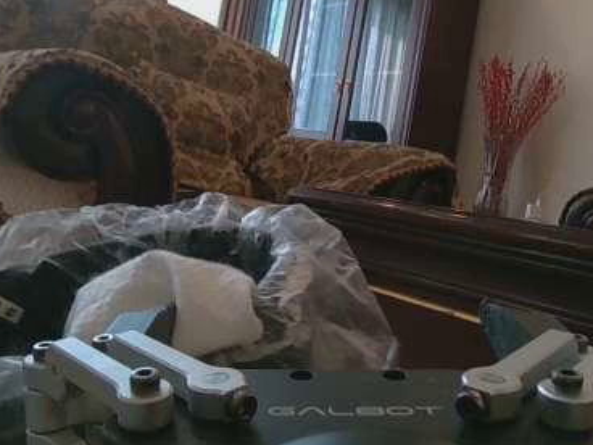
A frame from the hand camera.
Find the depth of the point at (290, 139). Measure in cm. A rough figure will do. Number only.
200

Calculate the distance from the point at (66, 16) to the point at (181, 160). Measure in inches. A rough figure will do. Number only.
19

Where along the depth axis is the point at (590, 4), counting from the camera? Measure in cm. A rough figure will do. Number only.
278

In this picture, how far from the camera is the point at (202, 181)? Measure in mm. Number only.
1635

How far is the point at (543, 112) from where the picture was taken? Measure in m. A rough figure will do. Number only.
2.85

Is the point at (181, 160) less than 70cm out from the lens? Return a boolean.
False

